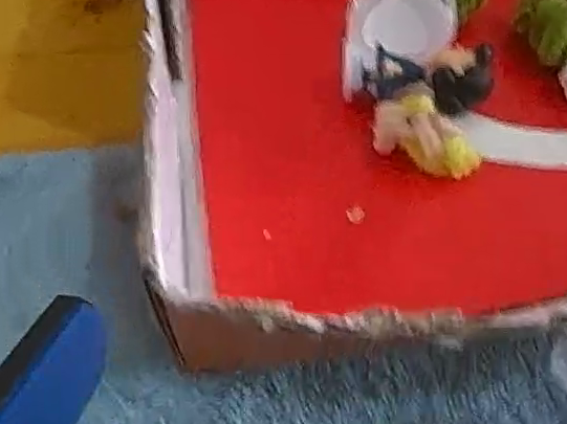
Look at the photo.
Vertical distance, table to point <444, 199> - 0.0 cm
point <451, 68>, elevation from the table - 1.7 cm
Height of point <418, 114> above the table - 1.5 cm
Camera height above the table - 15.2 cm
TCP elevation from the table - 3.7 cm
